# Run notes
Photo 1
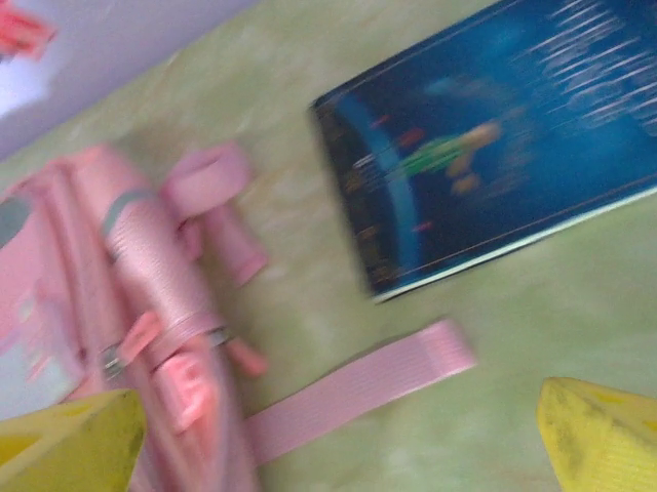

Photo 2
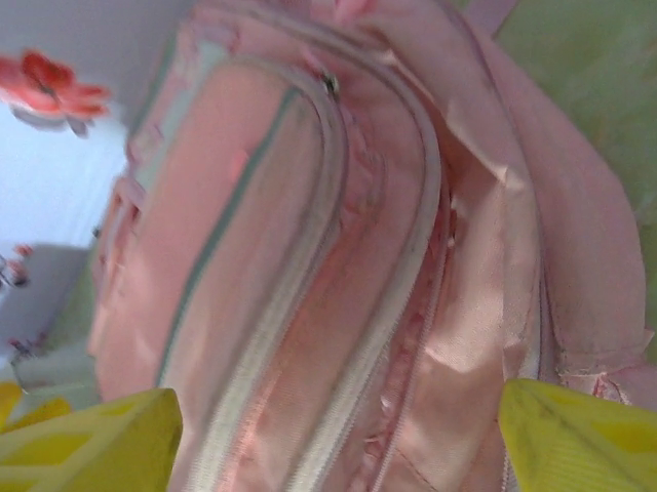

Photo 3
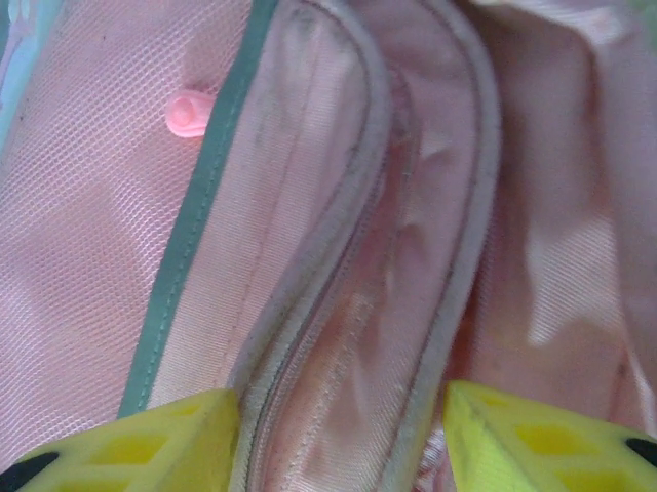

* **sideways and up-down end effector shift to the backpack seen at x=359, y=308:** Right: 0.5 cm, then up: 1.7 cm
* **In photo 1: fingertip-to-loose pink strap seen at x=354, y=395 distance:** 12.5 cm
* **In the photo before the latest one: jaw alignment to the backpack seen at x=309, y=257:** Left: 0.9 cm, then up: 1.1 cm
